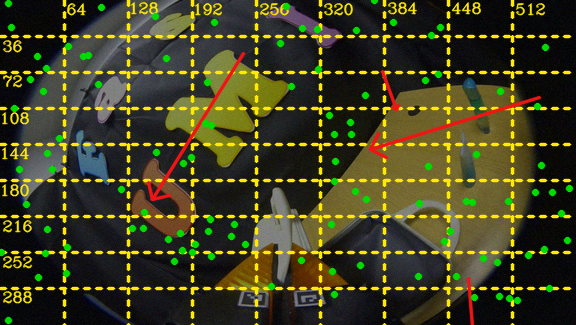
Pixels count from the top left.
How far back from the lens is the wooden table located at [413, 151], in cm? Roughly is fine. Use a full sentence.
The z-distance from the camera to the wooden table located at [413, 151] is 38 cm.
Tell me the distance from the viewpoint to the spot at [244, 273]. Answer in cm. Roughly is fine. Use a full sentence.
The distance between the lens and the spot at [244, 273] is 8 cm.
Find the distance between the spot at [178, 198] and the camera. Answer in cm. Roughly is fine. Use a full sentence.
The distance between the lens and the spot at [178, 198] is 52 cm.
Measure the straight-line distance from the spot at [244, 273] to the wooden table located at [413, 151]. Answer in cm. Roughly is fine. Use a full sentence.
A string stretched from the spot at [244, 273] to the wooden table located at [413, 151] would measure 49 cm.
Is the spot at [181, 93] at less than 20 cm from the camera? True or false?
false
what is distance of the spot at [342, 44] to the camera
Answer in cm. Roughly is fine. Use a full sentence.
The camera sees the spot at [342, 44] at a depth of 49 cm.
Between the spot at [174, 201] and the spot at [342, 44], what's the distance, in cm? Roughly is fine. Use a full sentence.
The estimated distance from the spot at [342, 44] to the spot at [174, 201] is 91 cm.
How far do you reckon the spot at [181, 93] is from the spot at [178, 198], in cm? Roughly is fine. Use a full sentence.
Taking depth into account, the spot at [181, 93] and the spot at [178, 198] are 42 cm apart.
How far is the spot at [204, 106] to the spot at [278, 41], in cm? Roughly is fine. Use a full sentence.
The spot at [204, 106] and the spot at [278, 41] are 35 cm apart.
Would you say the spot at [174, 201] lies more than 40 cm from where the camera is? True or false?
true
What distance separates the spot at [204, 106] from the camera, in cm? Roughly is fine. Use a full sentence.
The z-distance from the camera to the spot at [204, 106] is 47 cm.
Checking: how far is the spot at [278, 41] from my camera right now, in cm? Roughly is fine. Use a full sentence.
From the viewpoint of this photo, the spot at [278, 41] is 45 cm away.
